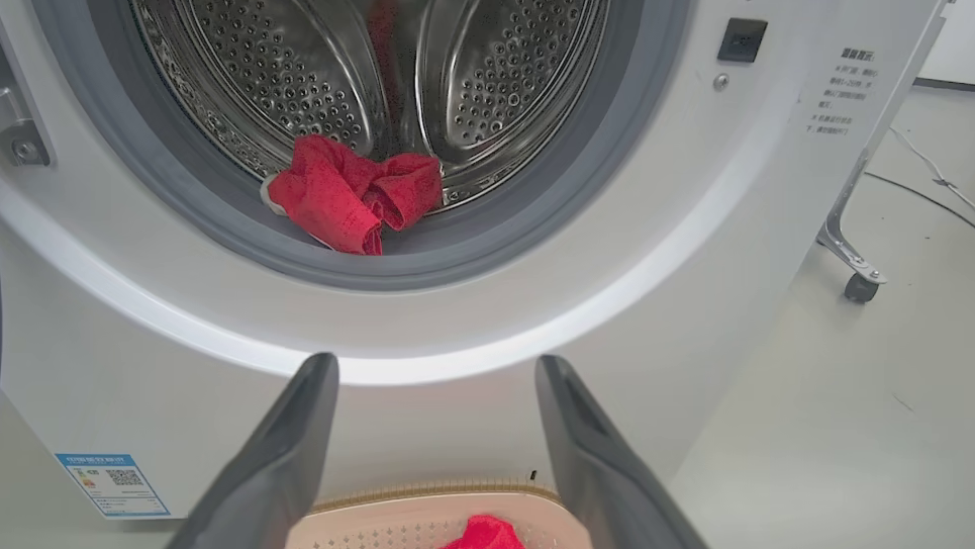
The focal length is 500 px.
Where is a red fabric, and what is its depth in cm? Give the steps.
Position in the image: (340, 193)
Edge pixels: (271, 182), (427, 211)
Size in the image = √((427 − 271)² + (211 − 182)²) = 159 px
True size ≈ 10.4 cm
Depth = focal length × true size ÷ size in the image = 500 × 10.4 ÷ 159 = 32.7 cm
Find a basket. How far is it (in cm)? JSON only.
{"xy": [359, 540], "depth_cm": 39.1}
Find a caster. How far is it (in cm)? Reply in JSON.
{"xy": [862, 289], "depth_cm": 86.0}
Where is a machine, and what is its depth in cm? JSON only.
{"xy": [71, 80], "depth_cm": 24.6}
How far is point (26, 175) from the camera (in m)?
0.272
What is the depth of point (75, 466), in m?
0.409
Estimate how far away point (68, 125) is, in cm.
26.1
